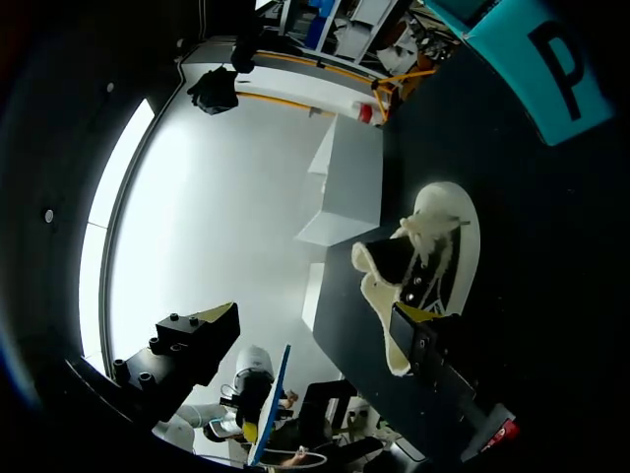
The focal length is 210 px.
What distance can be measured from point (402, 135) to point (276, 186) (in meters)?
1.375

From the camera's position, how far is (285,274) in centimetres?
159.7

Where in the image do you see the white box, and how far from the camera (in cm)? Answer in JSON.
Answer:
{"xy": [349, 188], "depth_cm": 44.9}

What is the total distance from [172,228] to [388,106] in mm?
2349

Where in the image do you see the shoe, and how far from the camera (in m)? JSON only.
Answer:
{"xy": [433, 251], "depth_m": 0.196}

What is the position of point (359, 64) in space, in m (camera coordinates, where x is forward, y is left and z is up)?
(1.649, -0.464, 1.826)

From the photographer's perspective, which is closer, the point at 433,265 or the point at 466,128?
the point at 433,265

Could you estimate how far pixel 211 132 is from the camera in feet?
5.234

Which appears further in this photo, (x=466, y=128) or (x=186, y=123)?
(x=186, y=123)

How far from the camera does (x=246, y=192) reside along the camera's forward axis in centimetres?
160.7

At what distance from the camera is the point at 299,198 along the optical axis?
5.590 feet

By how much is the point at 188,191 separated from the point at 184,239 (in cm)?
40.8

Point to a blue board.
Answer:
(273, 395)

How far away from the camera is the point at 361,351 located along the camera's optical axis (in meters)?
0.390

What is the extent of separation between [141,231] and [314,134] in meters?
1.826

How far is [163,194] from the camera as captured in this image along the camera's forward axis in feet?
4.682

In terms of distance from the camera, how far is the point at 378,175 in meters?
0.479

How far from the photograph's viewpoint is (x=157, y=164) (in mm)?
1438

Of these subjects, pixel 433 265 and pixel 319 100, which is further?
pixel 319 100

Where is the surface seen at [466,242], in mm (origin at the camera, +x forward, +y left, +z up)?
(185, -163, -9)
